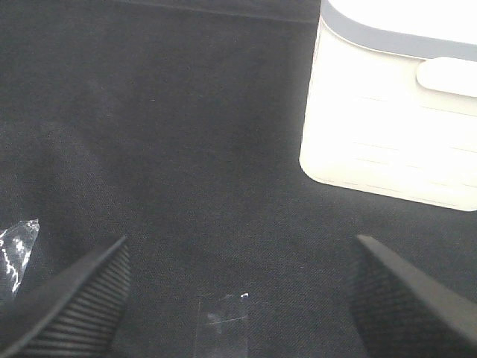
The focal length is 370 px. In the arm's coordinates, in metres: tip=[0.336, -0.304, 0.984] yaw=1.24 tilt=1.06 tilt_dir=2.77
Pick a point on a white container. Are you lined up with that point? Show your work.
White container: at (395, 112)
Where the gripper would land, going straight down: below the image
Offset right in the image: about 0.152 m
Offset up in the image: about 0.195 m
Image right, in the arm's axes = (cos(yaw), sin(yaw)) = (cos(1.24), sin(1.24)) = (0.325, 0.946)
Image up, in the arm's axes = (-sin(yaw), cos(yaw)) = (-0.946, 0.325)
Move = offset right * image right + offset up * image up = 0.152 * (0.325, 0.946) + 0.195 * (-0.946, 0.325) = (-0.135, 0.207) m
Goal = tip + move = (0.336, -0.304) + (-0.135, 0.207) = (0.201, -0.097) m
Length of the move = sqrt((-0.135)^2 + 0.207^2) = 0.247 m
Lined up (within 0.02 m)? 0.247 >= 0.02, so no
